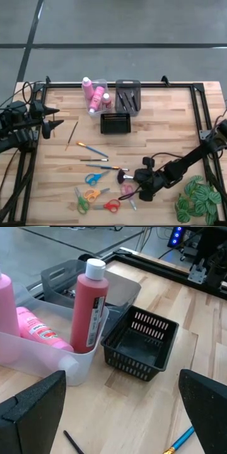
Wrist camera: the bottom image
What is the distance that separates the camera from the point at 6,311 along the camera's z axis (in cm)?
26.9

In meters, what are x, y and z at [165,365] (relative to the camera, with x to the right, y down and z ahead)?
(0.080, 0.039, 0.321)

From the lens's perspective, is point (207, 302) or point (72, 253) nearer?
point (207, 302)

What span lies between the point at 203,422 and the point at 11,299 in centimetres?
26.5

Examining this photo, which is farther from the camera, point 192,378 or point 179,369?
point 179,369

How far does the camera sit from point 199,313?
58.9 cm

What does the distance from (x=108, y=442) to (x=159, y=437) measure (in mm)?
73

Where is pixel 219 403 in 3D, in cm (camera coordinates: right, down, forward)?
(3.9, 2.3, 7.6)

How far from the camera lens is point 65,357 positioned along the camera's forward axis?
0.28 meters

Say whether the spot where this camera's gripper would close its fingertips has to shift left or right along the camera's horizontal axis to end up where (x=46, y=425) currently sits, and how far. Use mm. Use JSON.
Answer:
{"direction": "left", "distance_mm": 32}

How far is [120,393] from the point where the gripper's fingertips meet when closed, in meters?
0.23

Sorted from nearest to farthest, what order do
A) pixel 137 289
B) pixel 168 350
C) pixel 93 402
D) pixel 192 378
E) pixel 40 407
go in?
1. pixel 40 407
2. pixel 192 378
3. pixel 93 402
4. pixel 168 350
5. pixel 137 289

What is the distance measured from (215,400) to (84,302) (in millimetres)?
255

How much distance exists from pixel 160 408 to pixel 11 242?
10.943 ft

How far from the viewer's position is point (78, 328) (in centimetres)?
33.6

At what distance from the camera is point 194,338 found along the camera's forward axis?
48.8 cm

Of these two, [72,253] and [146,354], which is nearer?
[146,354]

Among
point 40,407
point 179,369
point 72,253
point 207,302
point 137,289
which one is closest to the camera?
point 40,407

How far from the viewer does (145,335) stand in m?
0.45

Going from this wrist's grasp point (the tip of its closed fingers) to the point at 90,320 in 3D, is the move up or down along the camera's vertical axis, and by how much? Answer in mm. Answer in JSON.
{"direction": "up", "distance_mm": 52}

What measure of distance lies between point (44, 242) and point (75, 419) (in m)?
3.40

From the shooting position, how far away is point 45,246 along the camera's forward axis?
2.97 m

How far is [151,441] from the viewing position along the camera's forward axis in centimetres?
27.7

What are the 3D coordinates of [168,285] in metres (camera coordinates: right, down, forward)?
(0.180, -0.181, 0.687)

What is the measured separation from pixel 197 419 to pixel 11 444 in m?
0.07

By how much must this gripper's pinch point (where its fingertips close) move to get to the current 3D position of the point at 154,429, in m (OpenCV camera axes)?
(0.053, 0.106, 0.183)

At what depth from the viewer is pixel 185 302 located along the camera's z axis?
0.62 m
